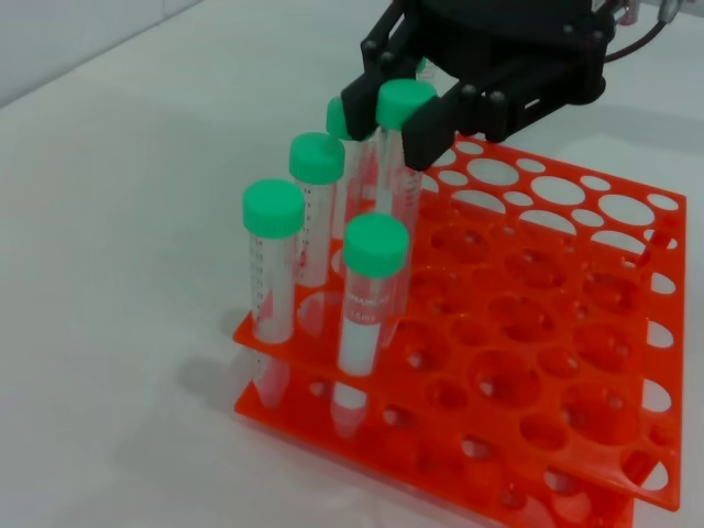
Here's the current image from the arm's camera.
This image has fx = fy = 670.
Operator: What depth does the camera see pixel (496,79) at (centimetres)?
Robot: 23.8 cm.
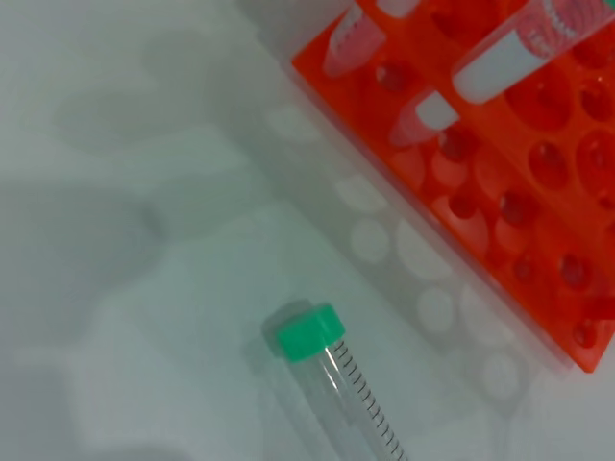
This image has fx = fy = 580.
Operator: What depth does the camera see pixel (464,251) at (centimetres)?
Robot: 23.2 cm.
